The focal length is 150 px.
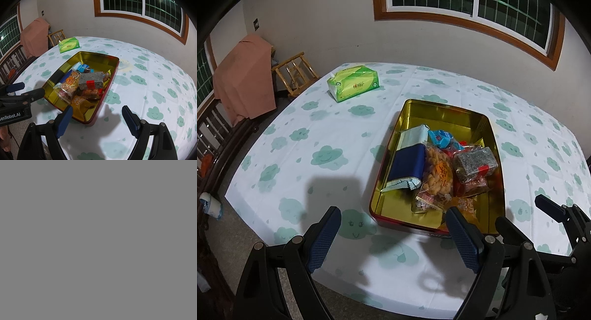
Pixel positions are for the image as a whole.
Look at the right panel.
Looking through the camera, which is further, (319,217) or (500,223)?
(319,217)

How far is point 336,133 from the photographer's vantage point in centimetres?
30.2

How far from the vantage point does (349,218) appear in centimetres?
20.4

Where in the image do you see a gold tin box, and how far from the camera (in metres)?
(446, 115), 0.287 metres

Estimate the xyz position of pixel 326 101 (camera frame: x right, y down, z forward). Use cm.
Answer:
(-19.4, -19.0, 38.0)

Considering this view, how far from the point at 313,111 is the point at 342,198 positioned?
282 mm

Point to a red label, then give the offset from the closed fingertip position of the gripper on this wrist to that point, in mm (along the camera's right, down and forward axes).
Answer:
[483, 169], offset (118, -32, 43)

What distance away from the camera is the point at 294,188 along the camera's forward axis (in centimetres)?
23.2

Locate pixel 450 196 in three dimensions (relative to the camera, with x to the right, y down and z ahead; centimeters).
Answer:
(7.2, 3.7, 18.1)

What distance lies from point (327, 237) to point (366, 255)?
0.117m

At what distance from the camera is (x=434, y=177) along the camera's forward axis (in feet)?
0.592

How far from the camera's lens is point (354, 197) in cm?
22.3

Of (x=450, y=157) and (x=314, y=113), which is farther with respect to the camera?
(x=314, y=113)

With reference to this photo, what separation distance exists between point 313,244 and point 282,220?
20.3cm

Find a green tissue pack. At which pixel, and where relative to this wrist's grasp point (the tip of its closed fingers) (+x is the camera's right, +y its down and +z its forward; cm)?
(354, 83), offset (-10.3, -26.1, 22.2)

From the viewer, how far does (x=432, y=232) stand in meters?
0.153

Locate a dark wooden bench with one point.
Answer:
[214, 138]

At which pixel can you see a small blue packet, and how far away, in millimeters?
(440, 138), 219 millimeters

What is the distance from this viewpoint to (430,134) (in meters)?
0.235

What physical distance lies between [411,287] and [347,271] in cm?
8.7

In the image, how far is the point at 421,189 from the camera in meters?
0.179

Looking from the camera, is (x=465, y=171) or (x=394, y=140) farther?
(x=394, y=140)

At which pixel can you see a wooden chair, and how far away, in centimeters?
(296, 73), 110.4 centimeters
